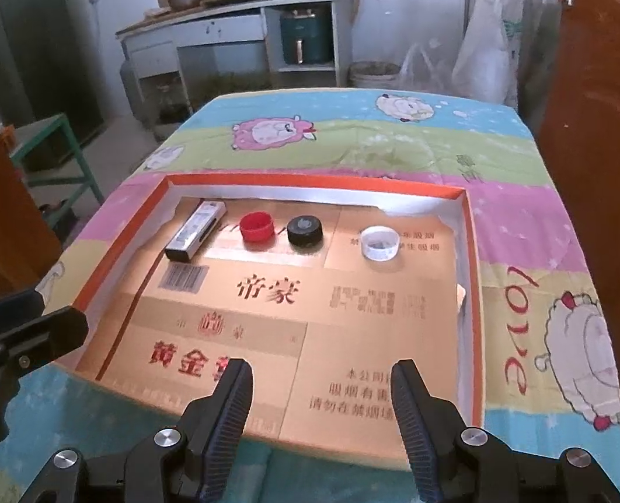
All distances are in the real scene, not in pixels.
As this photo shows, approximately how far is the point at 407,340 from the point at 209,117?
1.603 ft

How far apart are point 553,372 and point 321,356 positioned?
6.47 inches

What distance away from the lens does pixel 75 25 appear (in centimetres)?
186.7

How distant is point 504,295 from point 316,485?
0.636 ft

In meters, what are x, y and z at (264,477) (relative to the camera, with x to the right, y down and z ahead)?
(-0.028, 0.128, 0.176)

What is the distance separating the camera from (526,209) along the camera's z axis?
1.044 feet

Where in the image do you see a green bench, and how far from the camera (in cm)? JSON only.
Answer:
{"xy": [80, 153], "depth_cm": 139.5}

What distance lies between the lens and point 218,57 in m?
1.832

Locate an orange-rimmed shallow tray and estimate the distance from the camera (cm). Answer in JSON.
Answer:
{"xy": [472, 284], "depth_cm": 23.1}

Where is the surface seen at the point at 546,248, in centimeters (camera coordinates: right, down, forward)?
(21.6, -0.6, 28.0)

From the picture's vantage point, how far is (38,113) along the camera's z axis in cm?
181.6

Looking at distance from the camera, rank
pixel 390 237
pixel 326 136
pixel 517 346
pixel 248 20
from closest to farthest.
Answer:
pixel 517 346 < pixel 390 237 < pixel 326 136 < pixel 248 20

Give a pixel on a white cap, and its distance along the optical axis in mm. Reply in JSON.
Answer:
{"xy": [379, 243], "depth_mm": 282}

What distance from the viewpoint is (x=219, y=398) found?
93 mm

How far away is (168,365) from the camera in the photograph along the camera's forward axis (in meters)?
0.235

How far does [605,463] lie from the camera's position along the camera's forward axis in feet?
0.468

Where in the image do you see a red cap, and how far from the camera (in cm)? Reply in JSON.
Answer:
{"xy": [257, 227], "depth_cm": 32.4}

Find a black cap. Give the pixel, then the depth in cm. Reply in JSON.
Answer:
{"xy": [305, 229], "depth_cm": 29.8}

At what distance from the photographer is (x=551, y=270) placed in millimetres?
261

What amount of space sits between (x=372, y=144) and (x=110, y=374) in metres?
0.369

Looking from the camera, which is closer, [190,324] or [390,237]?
[190,324]

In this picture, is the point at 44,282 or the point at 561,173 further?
the point at 561,173
